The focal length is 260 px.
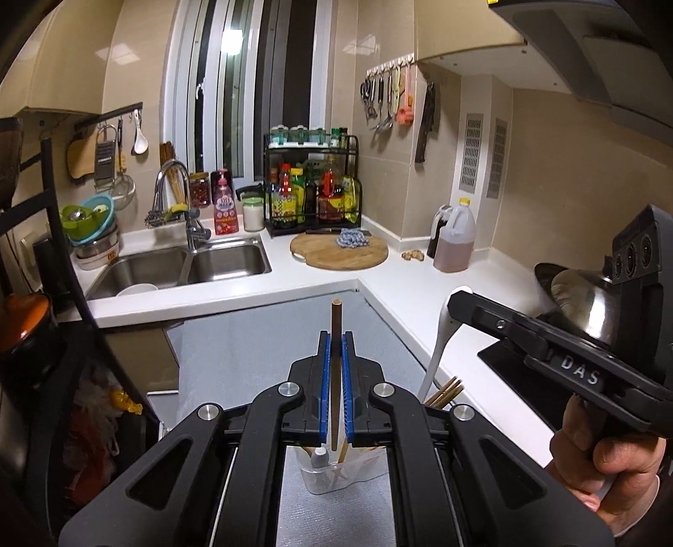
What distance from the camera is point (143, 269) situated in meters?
0.878

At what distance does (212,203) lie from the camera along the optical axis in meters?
1.018

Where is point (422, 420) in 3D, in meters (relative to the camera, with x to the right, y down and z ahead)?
(0.025, 0.042, 0.063)

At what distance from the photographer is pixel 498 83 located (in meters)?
0.573

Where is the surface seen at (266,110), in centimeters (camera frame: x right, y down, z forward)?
(-33.0, -75.8, 99.6)

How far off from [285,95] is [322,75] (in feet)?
0.694

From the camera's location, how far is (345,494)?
0.277m

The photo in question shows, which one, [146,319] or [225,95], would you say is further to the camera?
[225,95]

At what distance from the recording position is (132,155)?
75.4 cm

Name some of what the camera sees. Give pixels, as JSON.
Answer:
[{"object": "clear holder", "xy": [324, 480]}]

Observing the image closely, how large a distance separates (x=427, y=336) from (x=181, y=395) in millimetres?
533

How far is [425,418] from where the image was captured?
64 mm

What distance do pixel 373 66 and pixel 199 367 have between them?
1.203 meters

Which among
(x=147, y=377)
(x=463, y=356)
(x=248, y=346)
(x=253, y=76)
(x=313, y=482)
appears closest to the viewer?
(x=313, y=482)

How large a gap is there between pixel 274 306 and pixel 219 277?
43.0 cm

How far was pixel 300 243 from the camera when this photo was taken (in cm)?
91.8

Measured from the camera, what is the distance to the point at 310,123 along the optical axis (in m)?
1.091
